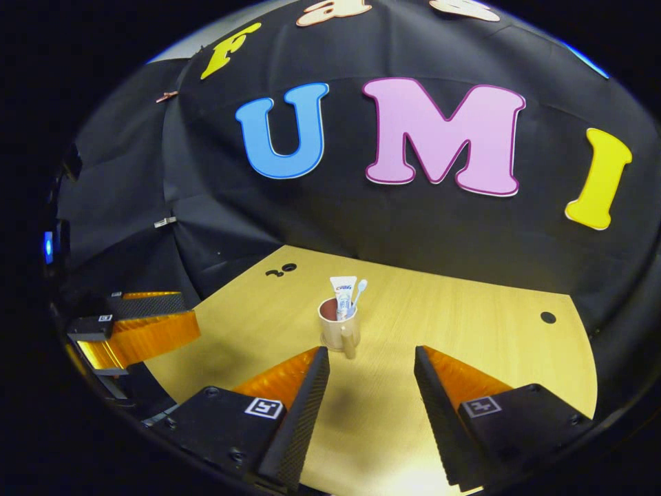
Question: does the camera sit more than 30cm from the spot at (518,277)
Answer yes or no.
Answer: yes

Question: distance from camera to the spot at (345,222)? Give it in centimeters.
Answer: 64.8

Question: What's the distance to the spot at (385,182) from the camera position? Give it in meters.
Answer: 0.497

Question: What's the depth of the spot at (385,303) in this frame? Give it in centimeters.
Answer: 55.3

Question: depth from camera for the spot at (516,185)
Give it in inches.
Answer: 13.2

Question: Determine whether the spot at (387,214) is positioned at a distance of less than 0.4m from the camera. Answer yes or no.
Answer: no

